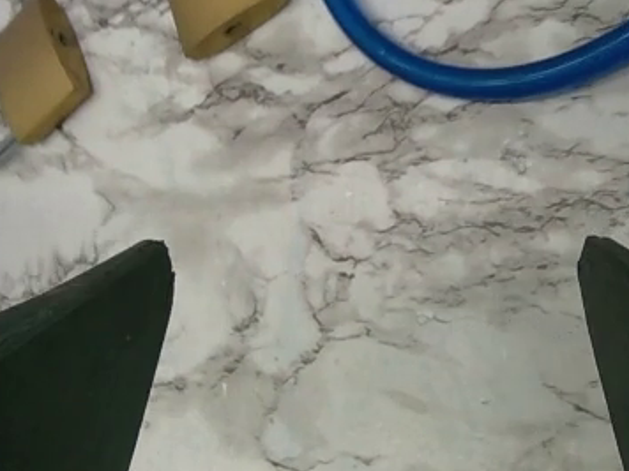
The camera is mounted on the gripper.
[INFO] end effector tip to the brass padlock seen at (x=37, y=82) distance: 28.1 cm
